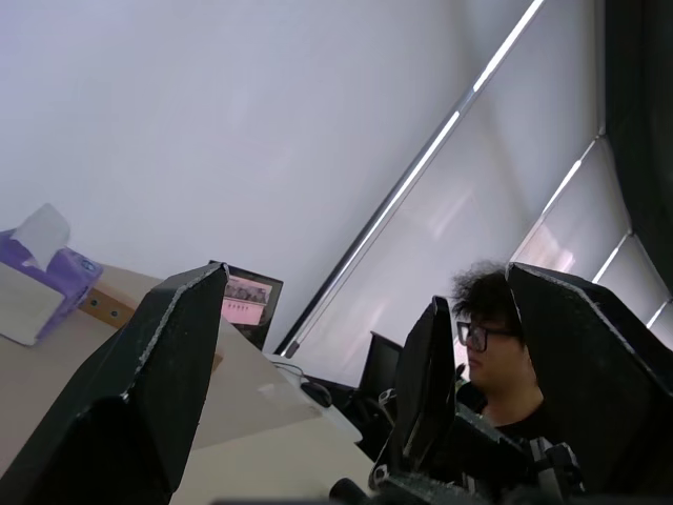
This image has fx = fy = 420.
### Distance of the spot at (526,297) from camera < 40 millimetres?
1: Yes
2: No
2

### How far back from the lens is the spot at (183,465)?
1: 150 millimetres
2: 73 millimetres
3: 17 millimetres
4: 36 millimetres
2

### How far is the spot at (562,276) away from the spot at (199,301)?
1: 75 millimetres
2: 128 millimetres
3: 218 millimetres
1

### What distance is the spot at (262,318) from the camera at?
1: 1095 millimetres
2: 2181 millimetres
1

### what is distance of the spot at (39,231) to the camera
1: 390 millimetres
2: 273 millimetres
1

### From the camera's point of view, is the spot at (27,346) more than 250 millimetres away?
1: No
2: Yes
2

